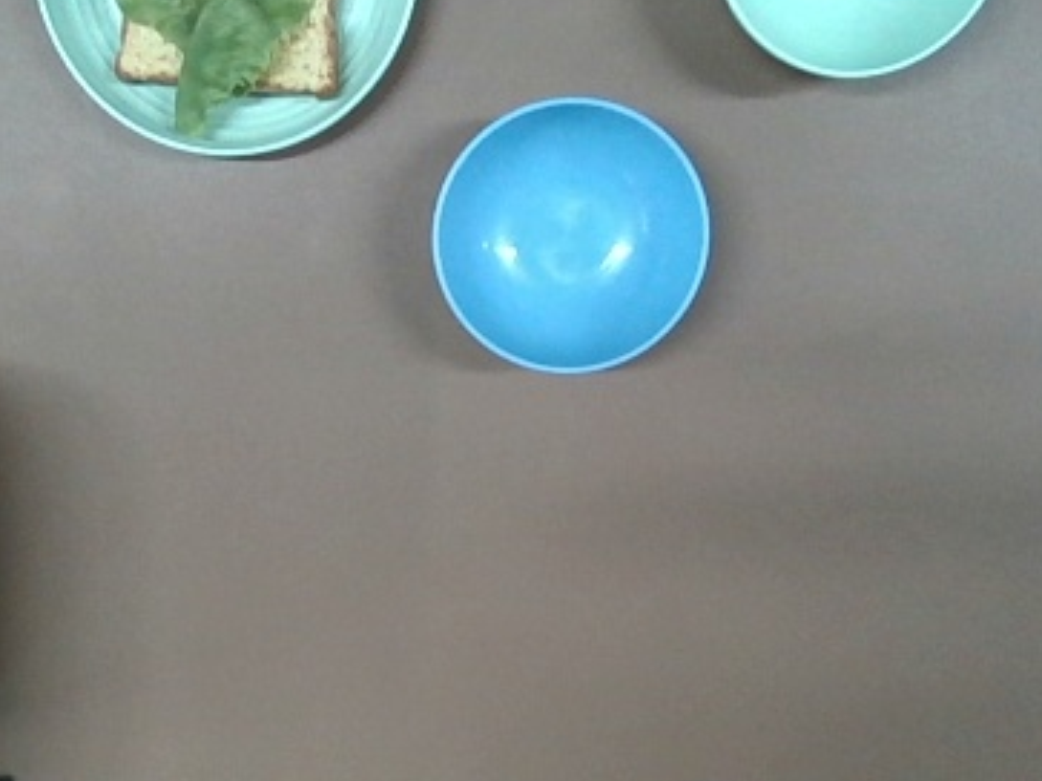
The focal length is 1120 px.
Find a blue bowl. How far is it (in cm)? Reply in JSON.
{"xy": [569, 239], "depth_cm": 58.3}
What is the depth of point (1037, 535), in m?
0.618
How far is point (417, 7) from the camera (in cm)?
58.2
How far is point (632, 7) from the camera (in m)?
0.576
